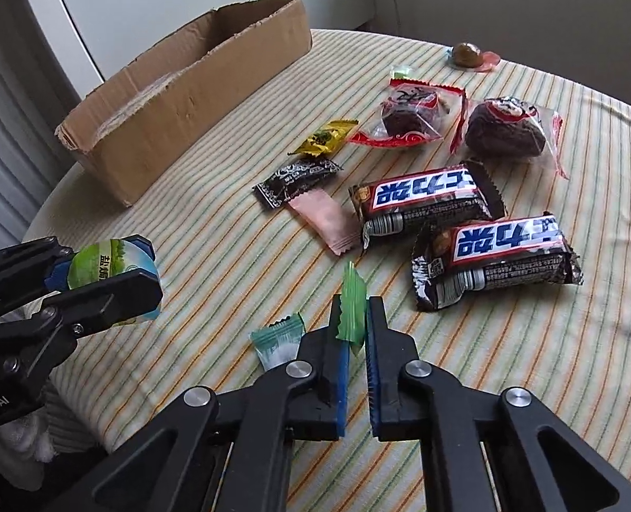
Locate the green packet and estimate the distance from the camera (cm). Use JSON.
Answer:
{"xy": [105, 267], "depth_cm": 11.7}

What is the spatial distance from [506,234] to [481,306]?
34 millimetres

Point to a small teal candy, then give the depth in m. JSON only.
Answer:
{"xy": [279, 338], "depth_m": 0.141}

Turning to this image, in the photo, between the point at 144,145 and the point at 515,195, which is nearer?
the point at 515,195

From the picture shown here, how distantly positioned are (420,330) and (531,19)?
2.120 ft

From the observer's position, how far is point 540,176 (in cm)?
15.3

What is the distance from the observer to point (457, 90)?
0.618 feet

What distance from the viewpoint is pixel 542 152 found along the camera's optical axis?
0.147 metres

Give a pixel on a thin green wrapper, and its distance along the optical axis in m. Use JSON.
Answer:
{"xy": [353, 301], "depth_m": 0.105}

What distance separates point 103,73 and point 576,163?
0.503 m

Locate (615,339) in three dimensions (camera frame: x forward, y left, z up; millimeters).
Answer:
(97, -134, -44)

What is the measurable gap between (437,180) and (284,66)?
8.75 inches

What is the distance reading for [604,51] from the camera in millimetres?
321

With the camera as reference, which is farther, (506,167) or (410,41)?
(410,41)

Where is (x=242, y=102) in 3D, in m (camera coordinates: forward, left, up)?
(0.269, 0.070, 0.139)

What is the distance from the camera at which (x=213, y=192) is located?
205 mm

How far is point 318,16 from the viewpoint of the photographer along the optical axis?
1.700 ft

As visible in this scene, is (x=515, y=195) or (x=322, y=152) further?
(x=322, y=152)

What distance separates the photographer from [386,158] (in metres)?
0.189

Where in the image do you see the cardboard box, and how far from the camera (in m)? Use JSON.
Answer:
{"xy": [192, 101], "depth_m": 0.221}

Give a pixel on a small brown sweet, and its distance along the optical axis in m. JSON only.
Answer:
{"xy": [467, 54], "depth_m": 0.215}

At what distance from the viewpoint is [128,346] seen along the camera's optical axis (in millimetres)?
161
